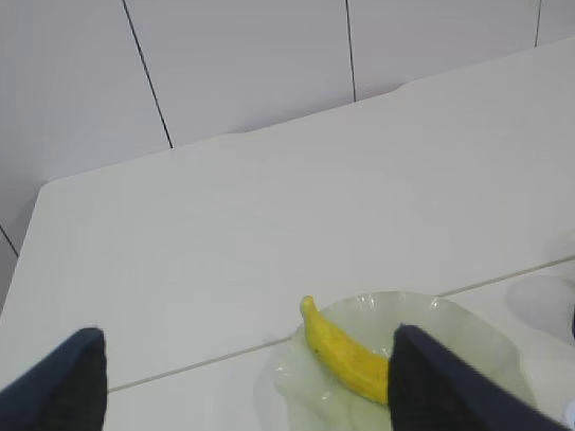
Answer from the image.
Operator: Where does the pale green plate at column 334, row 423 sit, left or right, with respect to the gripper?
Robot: right
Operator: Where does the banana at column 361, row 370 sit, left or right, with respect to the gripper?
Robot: right
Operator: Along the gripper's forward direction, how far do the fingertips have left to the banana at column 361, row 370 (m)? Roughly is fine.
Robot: 0.32 m
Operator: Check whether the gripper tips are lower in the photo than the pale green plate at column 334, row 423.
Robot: no
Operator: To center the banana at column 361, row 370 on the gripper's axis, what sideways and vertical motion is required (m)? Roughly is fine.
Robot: right by 0.12 m, down by 0.24 m
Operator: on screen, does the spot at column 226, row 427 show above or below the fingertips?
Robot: below
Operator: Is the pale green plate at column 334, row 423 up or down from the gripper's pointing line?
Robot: down
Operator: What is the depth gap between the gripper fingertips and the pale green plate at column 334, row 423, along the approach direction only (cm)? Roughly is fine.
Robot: 30 cm
